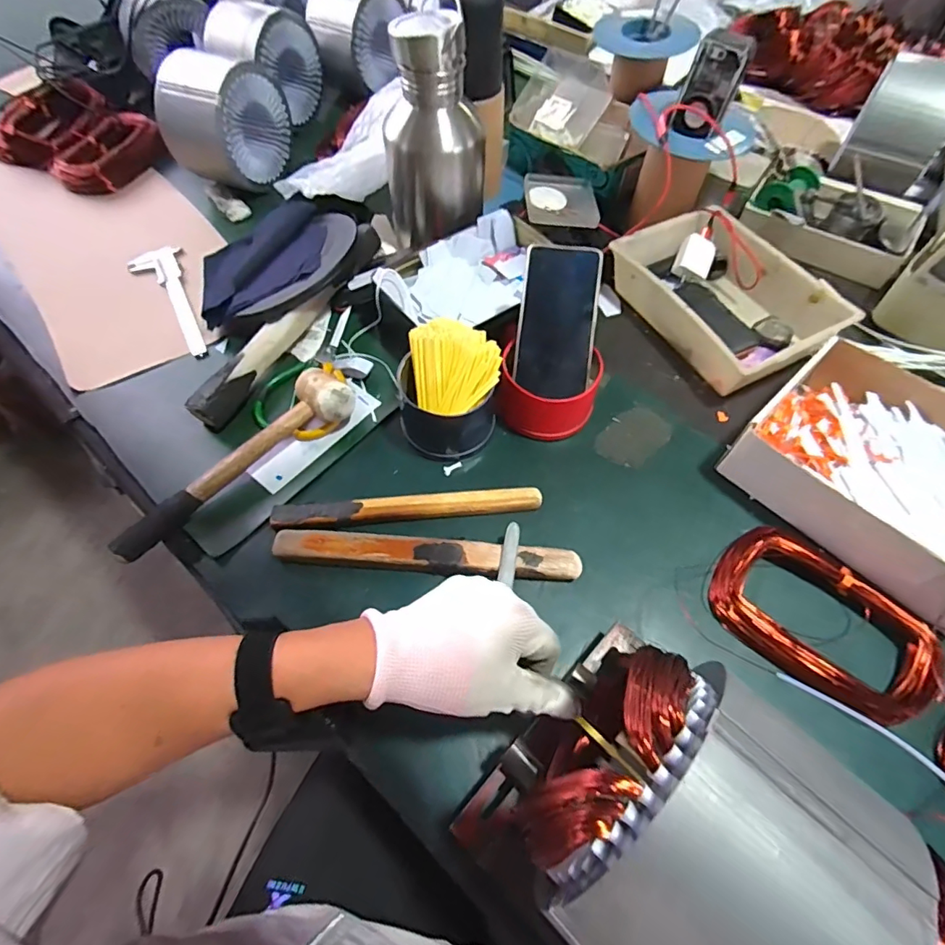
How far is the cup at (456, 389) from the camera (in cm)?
51.8
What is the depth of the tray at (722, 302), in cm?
61.2
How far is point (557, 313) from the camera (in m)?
0.509
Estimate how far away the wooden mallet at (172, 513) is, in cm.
49.4
